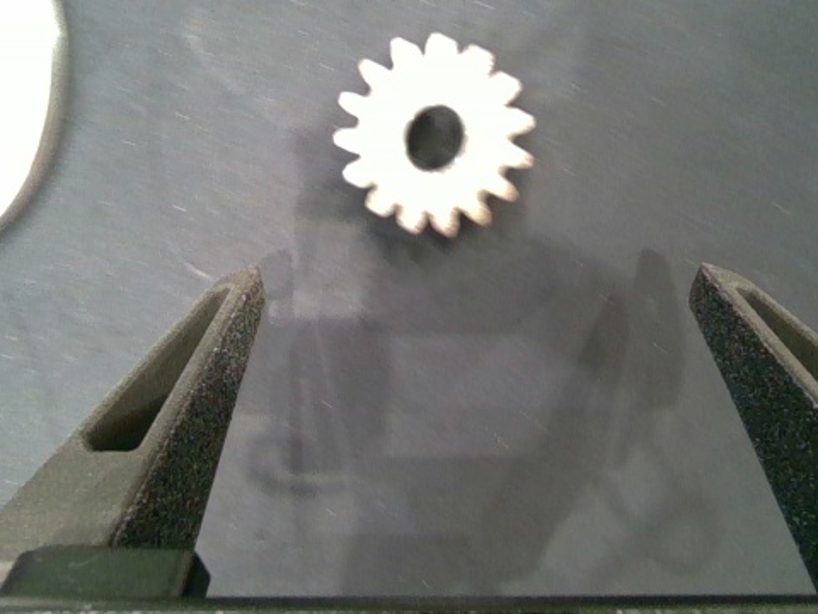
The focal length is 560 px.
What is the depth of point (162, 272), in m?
0.15
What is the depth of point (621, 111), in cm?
14.3
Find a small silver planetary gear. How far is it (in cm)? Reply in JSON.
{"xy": [440, 125], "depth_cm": 14.4}
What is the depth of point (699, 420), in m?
0.17
